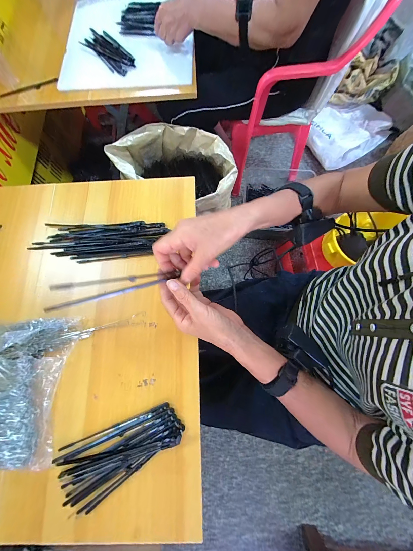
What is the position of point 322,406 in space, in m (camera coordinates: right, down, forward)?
(0.157, 0.177, 0.274)

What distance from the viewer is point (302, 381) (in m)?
0.281

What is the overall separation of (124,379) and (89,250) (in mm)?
241

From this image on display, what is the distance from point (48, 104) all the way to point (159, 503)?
91.6 centimetres

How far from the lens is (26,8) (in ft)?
2.200

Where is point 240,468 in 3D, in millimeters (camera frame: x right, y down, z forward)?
(122, 689, 726)

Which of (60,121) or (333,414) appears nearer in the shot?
(333,414)

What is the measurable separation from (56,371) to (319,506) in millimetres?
949

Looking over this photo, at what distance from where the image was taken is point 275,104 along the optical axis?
654mm

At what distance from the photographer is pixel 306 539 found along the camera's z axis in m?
0.648

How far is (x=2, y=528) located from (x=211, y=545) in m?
0.728

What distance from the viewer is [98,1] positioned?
638mm

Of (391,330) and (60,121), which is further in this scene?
(60,121)

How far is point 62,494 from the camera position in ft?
0.973

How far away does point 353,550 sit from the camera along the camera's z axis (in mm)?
639

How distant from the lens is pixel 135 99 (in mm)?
566

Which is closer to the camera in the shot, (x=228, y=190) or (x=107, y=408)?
(x=107, y=408)

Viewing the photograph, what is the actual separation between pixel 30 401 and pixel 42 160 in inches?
38.49

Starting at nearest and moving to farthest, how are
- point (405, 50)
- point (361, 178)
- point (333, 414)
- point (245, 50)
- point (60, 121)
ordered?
point (333, 414)
point (361, 178)
point (245, 50)
point (60, 121)
point (405, 50)

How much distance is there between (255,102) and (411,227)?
0.652 m

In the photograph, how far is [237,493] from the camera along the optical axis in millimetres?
703

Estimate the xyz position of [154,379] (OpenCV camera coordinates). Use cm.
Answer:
(-8.4, 17.0, 33.2)

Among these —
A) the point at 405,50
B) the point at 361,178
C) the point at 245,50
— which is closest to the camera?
the point at 361,178
